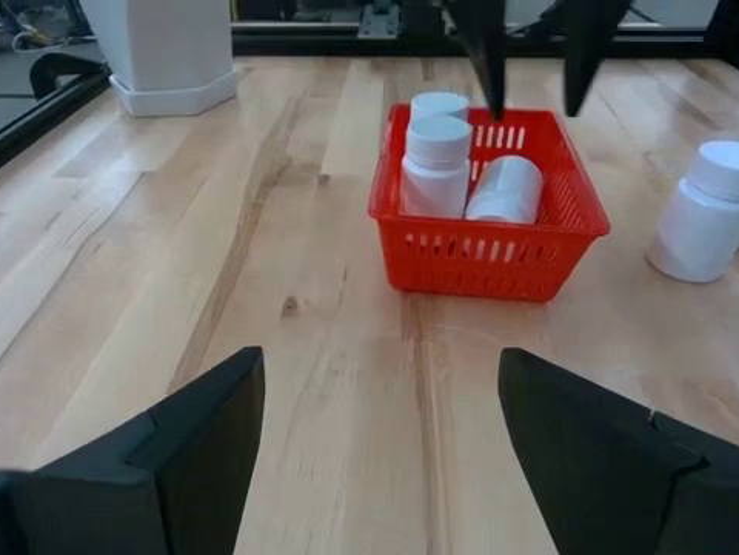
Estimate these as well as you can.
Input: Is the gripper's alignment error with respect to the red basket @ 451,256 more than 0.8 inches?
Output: Yes.
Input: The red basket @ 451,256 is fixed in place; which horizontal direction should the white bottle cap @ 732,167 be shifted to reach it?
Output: Left.
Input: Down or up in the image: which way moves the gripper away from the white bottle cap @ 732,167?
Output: Down.
